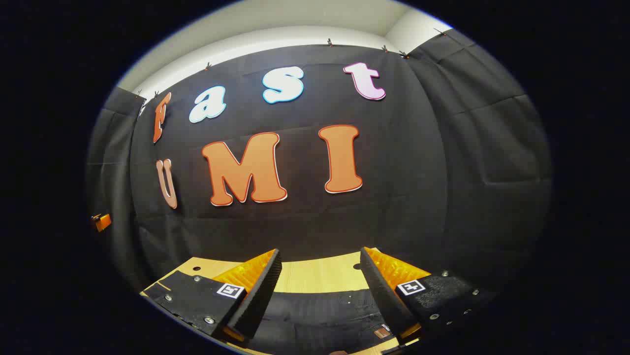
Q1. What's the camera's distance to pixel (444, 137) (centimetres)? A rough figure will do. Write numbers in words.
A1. Fifty-four centimetres.

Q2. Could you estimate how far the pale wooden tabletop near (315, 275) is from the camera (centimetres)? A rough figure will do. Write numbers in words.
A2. Fifty-six centimetres.

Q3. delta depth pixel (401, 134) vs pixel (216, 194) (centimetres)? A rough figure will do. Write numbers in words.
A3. Eleven centimetres.

